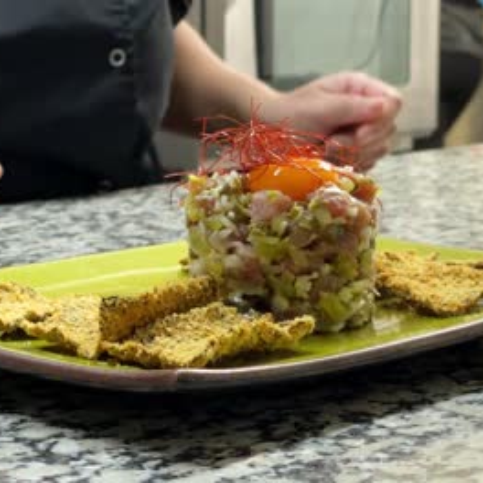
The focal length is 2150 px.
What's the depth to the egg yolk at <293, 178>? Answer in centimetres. It's about 88.9 centimetres away.
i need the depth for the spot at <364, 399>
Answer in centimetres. The spot at <364, 399> sits about 86.3 centimetres away.
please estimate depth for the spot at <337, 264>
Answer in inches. Depth: 34.9 inches.
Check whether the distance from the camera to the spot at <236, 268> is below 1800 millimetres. yes
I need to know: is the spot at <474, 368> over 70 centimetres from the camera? yes
